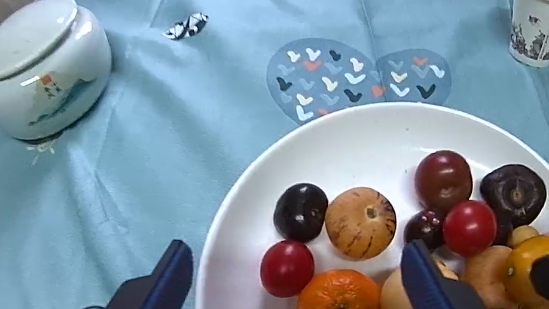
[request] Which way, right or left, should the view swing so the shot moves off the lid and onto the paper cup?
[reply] Right.
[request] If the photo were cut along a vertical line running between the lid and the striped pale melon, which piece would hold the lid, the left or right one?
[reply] Left.
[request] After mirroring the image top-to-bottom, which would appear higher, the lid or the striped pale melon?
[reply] The striped pale melon.
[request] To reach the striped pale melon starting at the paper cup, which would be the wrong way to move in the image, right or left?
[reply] Right.
